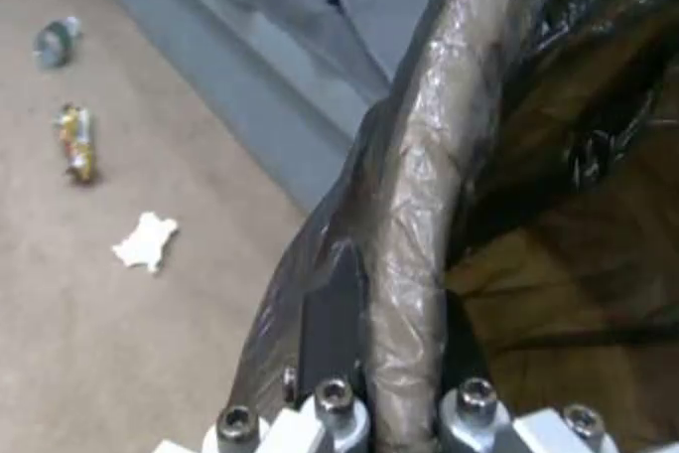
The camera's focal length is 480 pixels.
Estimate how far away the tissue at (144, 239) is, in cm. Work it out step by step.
Real span ≈ 9.5 cm
Opposite edges: (131, 266), (157, 214)
Span in the image = √((157 - 131)² + (266 - 214)²) = 58 px
Distance = focal length × real span / span in the image = 480 × 9.5 / 58 = 78.6 cm
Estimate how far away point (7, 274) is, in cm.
72.4
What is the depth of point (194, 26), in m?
1.026
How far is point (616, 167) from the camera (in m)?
0.209
